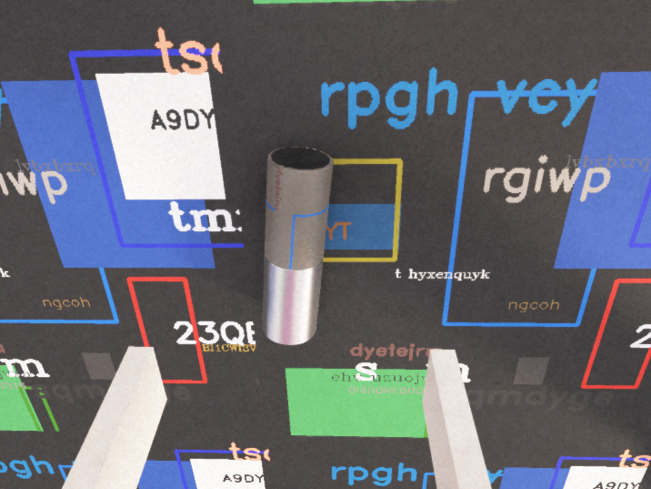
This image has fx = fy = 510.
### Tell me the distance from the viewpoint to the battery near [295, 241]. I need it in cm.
~16.7 cm

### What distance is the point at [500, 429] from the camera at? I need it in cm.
~23.9 cm

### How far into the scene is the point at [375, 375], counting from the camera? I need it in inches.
~8.8 in

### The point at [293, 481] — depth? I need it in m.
~0.265 m

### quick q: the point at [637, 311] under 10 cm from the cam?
no

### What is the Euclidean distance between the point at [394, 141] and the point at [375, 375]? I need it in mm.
~107 mm

